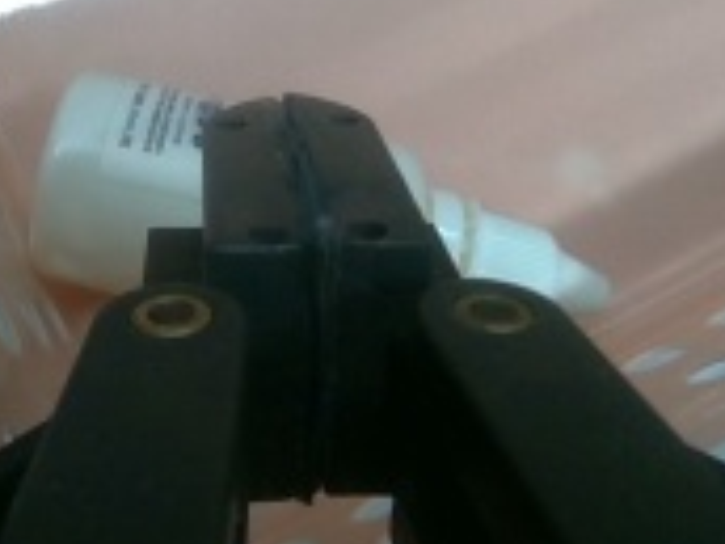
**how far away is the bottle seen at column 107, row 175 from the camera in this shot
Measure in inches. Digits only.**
4.6

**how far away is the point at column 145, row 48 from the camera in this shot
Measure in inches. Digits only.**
5.8

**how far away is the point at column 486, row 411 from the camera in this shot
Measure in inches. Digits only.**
2.6

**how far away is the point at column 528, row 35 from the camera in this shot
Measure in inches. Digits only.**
6.4

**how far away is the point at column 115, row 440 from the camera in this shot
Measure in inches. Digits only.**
2.4

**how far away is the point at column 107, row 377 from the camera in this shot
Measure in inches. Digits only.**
2.6

